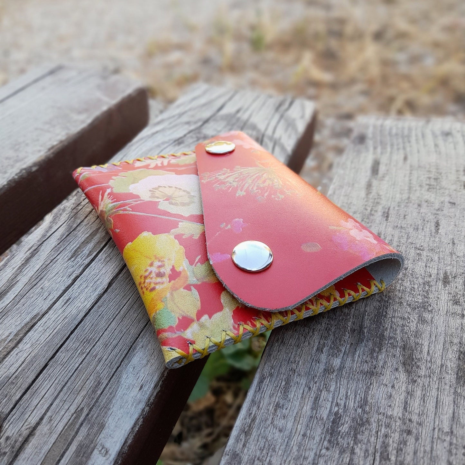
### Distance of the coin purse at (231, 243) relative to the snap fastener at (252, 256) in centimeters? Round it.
1

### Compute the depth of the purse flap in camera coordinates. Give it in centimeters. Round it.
20

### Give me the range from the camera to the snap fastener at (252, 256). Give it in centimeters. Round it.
19

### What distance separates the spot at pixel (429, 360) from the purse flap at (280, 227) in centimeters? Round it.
6

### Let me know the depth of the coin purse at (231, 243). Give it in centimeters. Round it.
20

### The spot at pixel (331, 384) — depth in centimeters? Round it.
18

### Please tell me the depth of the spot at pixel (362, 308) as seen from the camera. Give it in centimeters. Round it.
20

